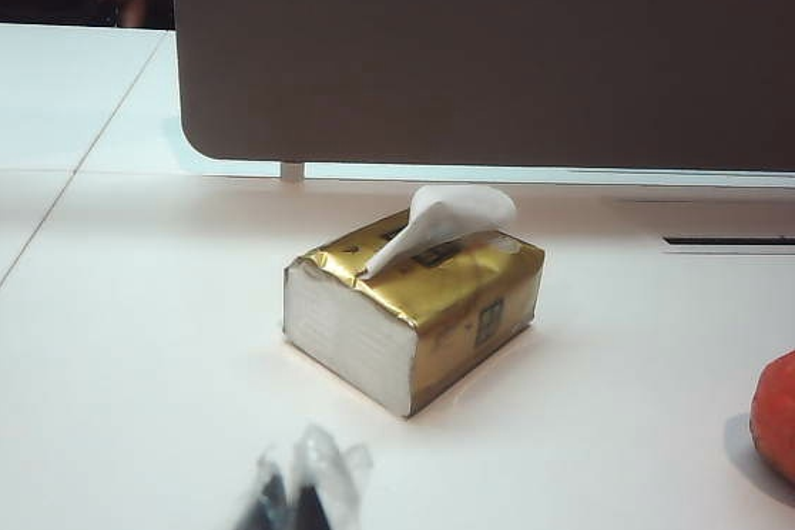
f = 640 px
To pick up the gold tissue box seen at 401,332, how wide is it across? Tell me briefly.
Answer: 132 mm
What's the camera depth reading for the gold tissue box seen at 401,332? Answer in a sentence.
Answer: The camera is 327 mm from the gold tissue box seen at 401,332.
